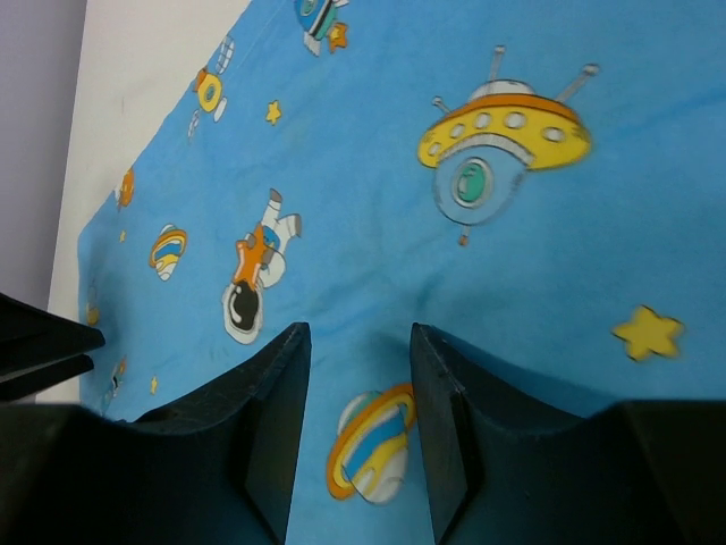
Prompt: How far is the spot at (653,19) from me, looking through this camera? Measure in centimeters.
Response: about 11.0 centimeters

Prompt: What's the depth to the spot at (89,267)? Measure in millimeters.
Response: about 431 millimeters

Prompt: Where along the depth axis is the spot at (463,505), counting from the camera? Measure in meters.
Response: about 0.071 meters

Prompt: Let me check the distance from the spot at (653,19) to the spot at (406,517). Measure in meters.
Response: about 0.160 meters

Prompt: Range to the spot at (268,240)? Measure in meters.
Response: about 0.219 meters

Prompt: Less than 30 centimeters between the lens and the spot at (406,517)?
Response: yep

